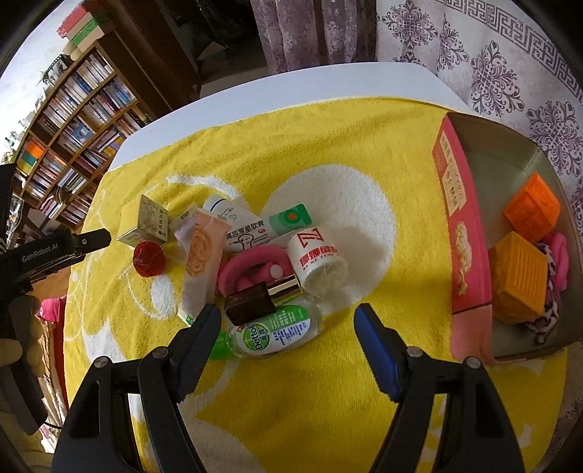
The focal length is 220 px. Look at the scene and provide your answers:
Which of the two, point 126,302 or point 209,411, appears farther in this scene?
point 126,302

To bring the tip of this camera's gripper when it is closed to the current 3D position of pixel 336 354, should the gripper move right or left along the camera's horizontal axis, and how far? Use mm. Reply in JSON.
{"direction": "right", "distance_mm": 38}

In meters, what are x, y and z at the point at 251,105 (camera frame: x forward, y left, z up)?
(0.326, 0.062, 0.248)

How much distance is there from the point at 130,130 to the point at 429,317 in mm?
1682

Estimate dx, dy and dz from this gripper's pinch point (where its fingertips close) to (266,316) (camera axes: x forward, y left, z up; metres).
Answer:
(0.035, 0.017, -0.015)

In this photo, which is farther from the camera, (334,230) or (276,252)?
(334,230)

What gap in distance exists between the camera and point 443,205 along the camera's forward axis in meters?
0.184

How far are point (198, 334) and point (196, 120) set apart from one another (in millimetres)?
411

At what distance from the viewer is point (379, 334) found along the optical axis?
0.087 metres

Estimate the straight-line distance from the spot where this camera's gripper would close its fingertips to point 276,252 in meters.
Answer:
0.061

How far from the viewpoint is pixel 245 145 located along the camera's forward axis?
10.86 inches

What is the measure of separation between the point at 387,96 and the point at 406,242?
241 mm

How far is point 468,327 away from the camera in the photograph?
0.115m

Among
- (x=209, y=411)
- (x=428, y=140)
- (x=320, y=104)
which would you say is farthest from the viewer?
(x=320, y=104)

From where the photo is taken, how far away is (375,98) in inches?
10.24

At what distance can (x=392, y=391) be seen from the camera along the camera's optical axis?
0.062 metres

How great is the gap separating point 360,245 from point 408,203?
0.226 ft

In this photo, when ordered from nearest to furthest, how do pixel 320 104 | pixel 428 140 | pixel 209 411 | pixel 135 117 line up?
pixel 209 411 → pixel 428 140 → pixel 320 104 → pixel 135 117

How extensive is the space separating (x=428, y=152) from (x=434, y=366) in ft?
0.808

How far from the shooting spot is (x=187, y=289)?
189mm

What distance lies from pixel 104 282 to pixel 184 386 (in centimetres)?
30.4

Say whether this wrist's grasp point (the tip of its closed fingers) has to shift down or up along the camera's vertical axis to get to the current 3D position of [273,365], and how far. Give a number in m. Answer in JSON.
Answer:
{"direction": "down", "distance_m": 0.061}

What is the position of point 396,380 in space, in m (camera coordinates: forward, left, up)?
(0.063, -0.039, -0.047)

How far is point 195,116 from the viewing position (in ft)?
1.200

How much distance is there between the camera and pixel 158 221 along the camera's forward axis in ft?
0.760

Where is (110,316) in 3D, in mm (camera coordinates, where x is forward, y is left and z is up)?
(226, 242, -92)
